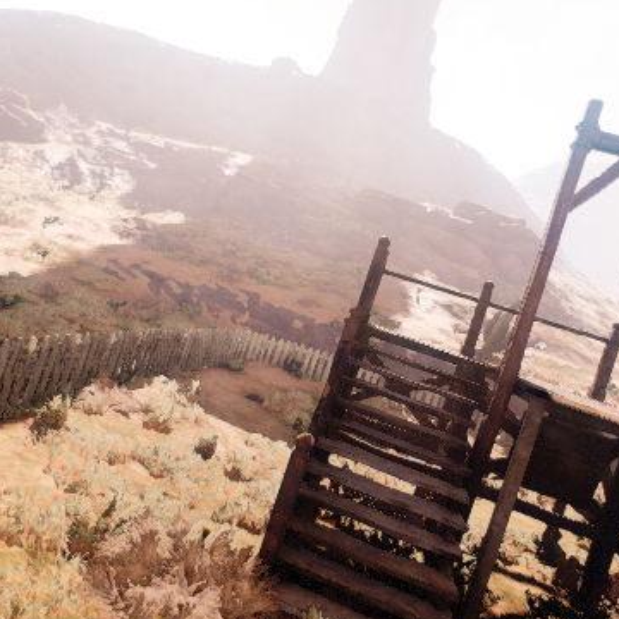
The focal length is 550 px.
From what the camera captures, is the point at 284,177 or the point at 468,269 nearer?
the point at 468,269

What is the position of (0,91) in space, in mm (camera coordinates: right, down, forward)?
(-24357, -17220, 42066)

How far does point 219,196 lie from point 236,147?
18090 millimetres

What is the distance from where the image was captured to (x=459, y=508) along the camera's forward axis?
608 centimetres

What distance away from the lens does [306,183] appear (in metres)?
52.3

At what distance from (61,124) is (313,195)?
23.9 metres

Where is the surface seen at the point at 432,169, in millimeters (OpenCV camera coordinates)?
(15844, -18393, 70996)

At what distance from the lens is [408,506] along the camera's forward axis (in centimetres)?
528

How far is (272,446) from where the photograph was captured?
895 cm

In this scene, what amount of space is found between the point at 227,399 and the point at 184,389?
37.3 inches

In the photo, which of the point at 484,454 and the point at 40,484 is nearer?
the point at 40,484

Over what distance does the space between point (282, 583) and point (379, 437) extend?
5.77 ft

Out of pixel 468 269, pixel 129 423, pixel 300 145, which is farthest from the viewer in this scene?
pixel 300 145

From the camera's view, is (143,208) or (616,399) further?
(143,208)

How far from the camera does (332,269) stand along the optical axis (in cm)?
3255

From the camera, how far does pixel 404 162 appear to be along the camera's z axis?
69.0 m

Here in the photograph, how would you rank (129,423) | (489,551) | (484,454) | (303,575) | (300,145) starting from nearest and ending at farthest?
(303,575) → (489,551) → (484,454) → (129,423) → (300,145)

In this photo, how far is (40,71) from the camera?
5549cm

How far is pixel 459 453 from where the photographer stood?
236 inches

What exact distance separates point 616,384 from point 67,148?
139 feet

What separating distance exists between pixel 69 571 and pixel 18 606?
1.88 ft

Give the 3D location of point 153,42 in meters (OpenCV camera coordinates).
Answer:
(-19.76, -33.93, 67.60)

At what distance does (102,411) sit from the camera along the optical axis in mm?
7915
